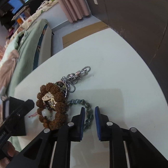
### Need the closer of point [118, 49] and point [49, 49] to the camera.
point [118, 49]

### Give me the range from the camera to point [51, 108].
approximately 0.149 m

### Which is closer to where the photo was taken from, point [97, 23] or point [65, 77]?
point [65, 77]

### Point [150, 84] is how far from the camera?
approximately 0.102 m

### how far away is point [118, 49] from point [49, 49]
approximately 0.918 m

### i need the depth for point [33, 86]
approximately 0.208 m

